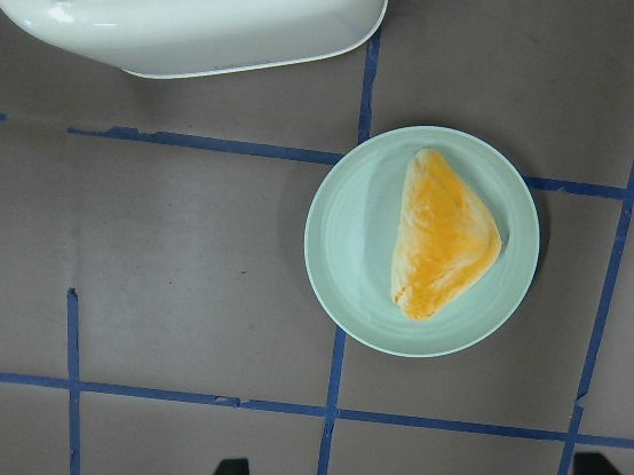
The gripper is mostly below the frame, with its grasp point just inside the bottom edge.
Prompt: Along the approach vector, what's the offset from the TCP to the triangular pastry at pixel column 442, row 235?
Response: 10.6 inches.

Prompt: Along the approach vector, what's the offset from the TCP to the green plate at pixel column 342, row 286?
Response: 12.4 inches.

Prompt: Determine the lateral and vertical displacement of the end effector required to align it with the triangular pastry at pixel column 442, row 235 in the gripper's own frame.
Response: Right by 1.8 inches, then up by 2.3 inches.

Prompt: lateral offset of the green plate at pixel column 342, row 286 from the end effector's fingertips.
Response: Left by 1.4 inches.

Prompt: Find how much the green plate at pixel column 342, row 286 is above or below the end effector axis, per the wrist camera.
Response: Up by 0.5 inches.

